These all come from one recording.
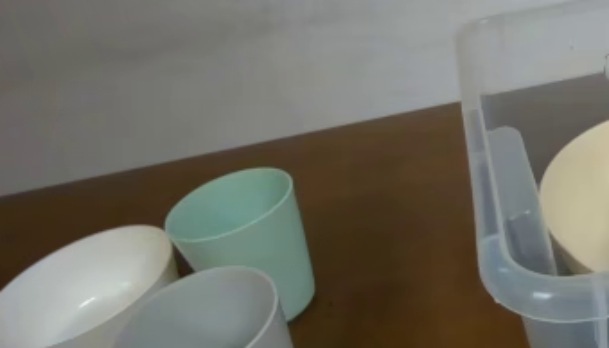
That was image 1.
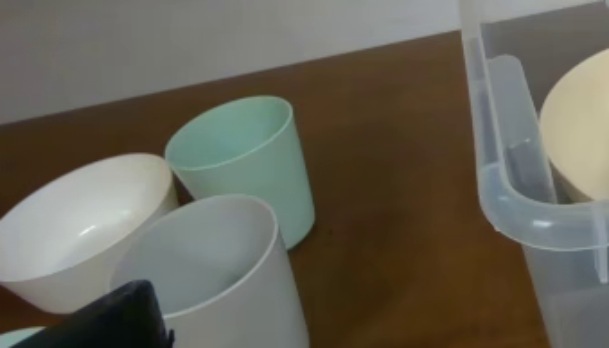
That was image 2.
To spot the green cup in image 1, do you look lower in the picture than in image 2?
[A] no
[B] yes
B
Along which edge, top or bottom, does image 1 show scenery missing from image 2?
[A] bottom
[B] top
B
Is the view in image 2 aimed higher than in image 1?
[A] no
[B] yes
A
